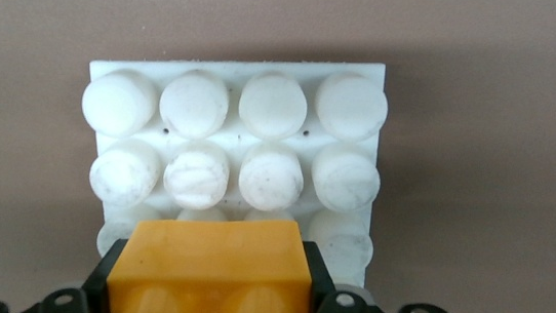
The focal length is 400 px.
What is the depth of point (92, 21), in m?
0.174
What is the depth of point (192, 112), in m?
0.159
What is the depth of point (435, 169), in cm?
18.6
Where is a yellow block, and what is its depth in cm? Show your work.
Location: (207, 274)
Edge pixels: (107, 285), (312, 285)
Apparent size = 312 - 107 = 205 px
Physical size ≈ 6.2 cm
Distance = focal length * physical size / apparent size = 400 * 6.2 / 205 = 12.1 cm
